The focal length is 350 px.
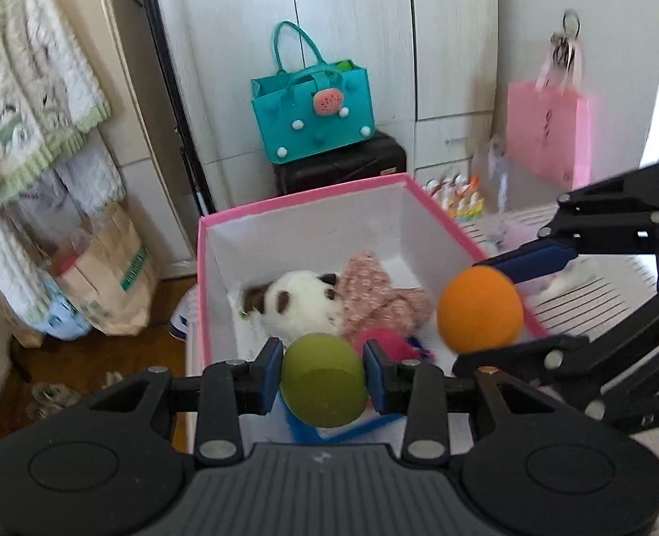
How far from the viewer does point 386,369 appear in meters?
0.116

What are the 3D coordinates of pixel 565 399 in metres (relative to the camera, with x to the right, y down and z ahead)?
(0.082, 0.046, 0.097)

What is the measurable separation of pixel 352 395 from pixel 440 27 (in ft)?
3.713

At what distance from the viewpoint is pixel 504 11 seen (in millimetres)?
853

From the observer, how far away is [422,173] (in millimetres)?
1230

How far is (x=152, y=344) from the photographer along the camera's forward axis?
1105mm

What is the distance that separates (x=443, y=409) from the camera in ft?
0.252

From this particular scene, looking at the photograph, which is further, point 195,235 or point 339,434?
point 195,235

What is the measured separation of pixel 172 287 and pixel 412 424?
52.86 inches

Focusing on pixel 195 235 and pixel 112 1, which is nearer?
pixel 112 1

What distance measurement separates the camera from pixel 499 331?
12.7 centimetres

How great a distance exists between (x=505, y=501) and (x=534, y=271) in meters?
0.136

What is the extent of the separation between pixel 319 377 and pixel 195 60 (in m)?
0.935

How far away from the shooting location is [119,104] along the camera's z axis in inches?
33.80

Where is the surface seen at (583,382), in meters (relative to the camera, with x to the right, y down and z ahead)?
(0.086, 0.039, 0.093)

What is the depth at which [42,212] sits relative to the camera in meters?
0.962

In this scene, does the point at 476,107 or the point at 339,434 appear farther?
the point at 476,107

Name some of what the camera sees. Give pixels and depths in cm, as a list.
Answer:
- pink box (304, 197): 31.6 cm
- pink bag (549, 131): 80.1 cm
- green ball (324, 381): 13.6 cm
